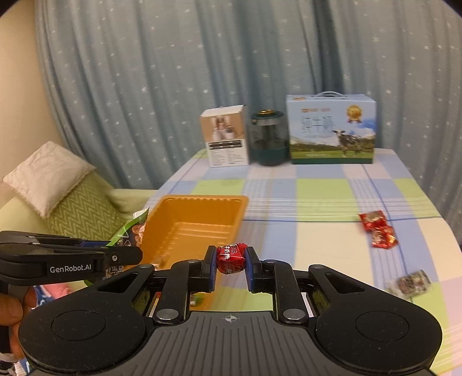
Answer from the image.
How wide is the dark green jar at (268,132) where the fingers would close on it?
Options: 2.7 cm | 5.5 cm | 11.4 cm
11.4 cm
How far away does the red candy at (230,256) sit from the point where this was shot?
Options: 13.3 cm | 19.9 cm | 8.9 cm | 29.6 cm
13.3 cm
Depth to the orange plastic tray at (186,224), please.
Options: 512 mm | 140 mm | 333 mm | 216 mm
512 mm
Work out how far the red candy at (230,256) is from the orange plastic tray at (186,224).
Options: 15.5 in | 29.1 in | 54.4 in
15.5 in
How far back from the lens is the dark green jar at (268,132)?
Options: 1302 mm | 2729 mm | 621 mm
621 mm
